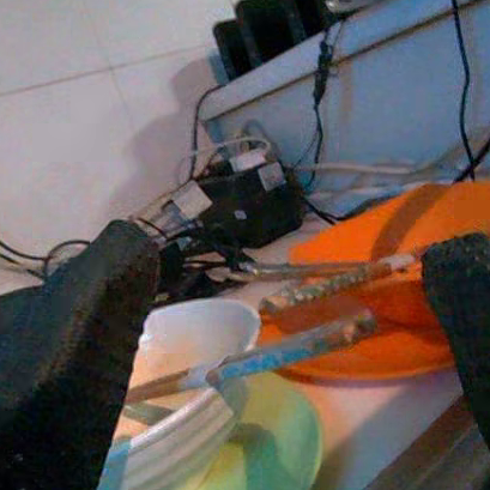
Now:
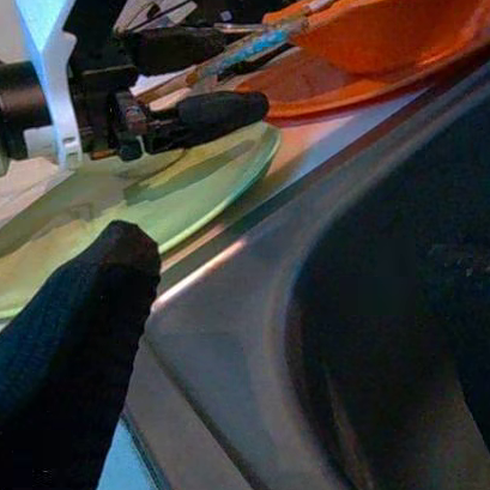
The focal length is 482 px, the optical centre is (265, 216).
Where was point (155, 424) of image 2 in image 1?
out of view
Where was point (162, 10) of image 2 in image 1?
[177, 204]
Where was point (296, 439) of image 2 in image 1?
out of view
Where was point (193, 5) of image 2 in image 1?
[208, 202]
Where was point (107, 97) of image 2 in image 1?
hidden
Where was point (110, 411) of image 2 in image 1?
on the gripper
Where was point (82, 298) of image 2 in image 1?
on the gripper
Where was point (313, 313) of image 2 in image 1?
out of view
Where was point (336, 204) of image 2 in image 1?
out of view
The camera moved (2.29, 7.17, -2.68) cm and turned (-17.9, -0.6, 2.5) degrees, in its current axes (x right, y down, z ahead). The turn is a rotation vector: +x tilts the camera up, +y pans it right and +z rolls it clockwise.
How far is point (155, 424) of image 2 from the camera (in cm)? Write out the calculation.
Match in image 1: out of view, so can't triangulate
Depth by eye ≈ 14.9 cm
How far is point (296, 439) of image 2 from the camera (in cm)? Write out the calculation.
Match in image 1: out of view, so can't triangulate
Depth by eye ≈ 13.1 cm
